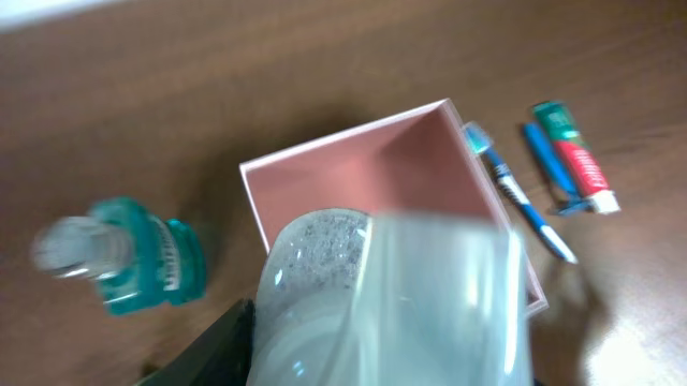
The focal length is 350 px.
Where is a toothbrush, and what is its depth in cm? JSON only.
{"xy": [478, 138], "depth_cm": 40.3}
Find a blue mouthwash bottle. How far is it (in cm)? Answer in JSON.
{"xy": [115, 247], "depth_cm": 21.1}
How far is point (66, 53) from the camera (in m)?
0.40
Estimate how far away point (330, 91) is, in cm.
41.5
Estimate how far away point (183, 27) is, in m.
0.42
